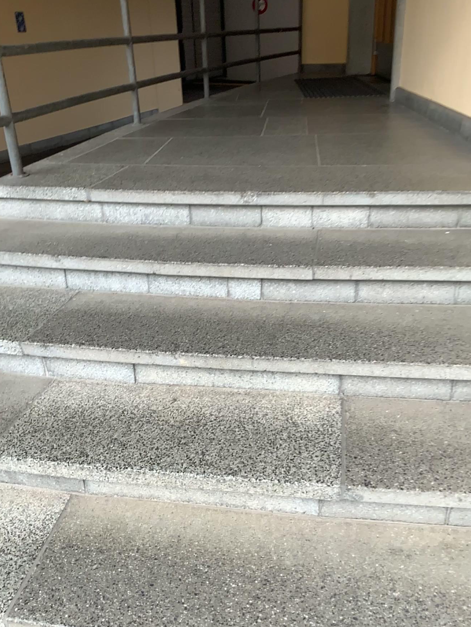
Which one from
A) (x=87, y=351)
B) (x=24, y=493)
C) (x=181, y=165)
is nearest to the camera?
(x=24, y=493)

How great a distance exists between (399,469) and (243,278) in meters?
0.80

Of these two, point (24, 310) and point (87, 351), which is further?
point (24, 310)

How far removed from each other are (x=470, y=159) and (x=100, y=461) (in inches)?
75.1

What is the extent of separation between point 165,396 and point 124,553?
455 millimetres

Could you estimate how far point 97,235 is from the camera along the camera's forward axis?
210cm

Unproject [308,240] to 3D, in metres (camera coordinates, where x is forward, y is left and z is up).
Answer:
(1.88, -0.24, 0.24)

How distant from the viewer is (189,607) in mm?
1218

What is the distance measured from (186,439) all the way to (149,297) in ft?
1.94

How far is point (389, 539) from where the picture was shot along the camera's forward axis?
53.0 inches

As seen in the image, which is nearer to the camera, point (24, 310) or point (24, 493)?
point (24, 493)

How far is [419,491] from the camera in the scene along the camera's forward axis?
1.33m

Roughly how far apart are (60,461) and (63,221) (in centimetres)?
107

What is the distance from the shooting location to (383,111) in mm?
3827

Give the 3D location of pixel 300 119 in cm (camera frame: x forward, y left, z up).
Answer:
(359, -41, 122)

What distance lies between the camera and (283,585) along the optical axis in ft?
4.13

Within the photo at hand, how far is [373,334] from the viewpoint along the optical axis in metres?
1.67

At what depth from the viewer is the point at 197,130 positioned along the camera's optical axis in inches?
133

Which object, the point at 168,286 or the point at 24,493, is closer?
the point at 24,493

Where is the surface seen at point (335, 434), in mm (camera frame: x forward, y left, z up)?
(1493, -260, -316)

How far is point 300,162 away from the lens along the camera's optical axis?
2.37m

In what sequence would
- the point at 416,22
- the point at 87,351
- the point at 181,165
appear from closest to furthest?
the point at 87,351, the point at 181,165, the point at 416,22

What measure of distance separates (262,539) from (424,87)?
281 cm
